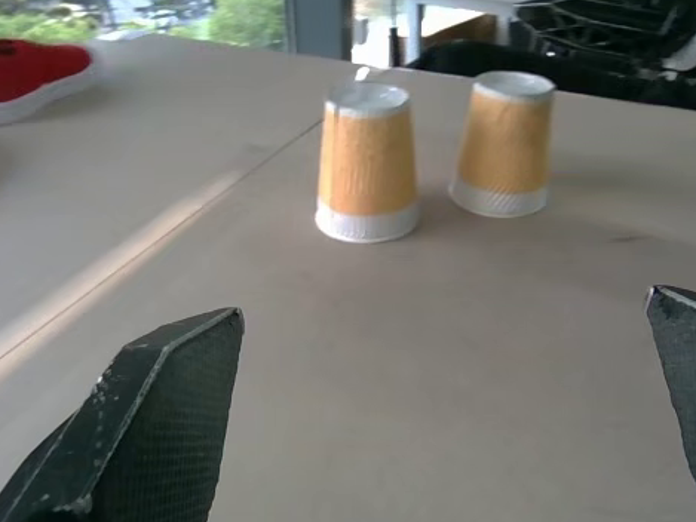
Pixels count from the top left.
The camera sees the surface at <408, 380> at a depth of 28cm.
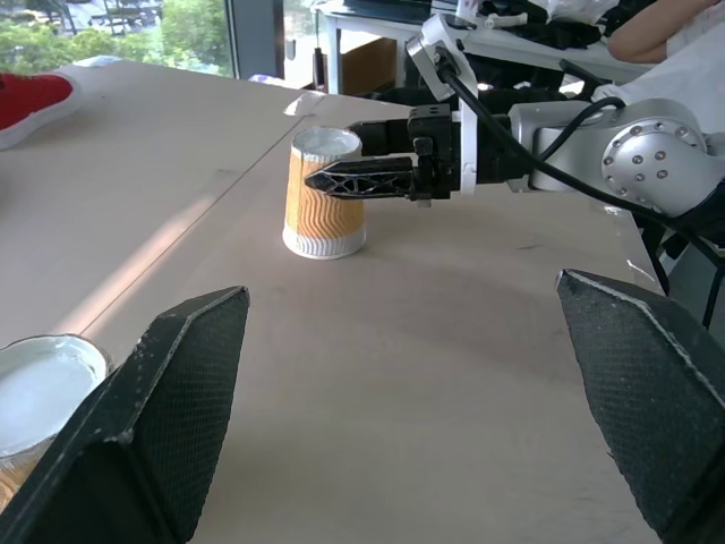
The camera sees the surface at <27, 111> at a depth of 51cm.
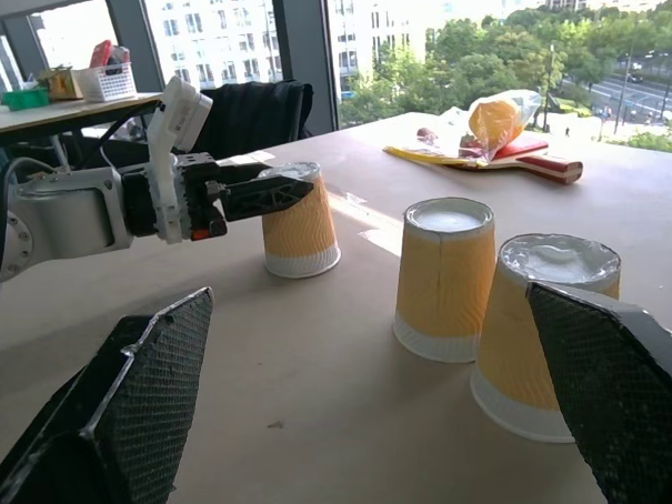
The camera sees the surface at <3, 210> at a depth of 27cm.
